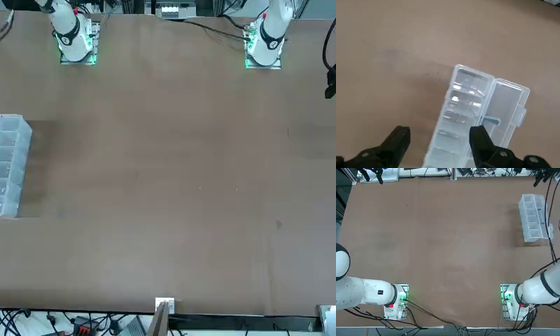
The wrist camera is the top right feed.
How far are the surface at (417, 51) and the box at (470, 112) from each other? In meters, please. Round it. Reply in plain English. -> The direct distance between the surface at (417, 51) and the box at (470, 112) works out to 0.26 meters.
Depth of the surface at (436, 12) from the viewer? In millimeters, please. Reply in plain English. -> Along the camera's viewing axis, the surface at (436, 12) is 426 millimeters out.
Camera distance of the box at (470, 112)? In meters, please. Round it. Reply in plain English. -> The depth of the box at (470, 112) is 0.44 meters.
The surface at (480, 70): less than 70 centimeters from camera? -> yes
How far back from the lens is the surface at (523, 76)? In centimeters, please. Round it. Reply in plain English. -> The surface at (523, 76) sits 46 centimeters from the camera.
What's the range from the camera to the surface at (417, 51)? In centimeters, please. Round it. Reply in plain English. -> The surface at (417, 51) has a depth from the camera of 44 centimeters.
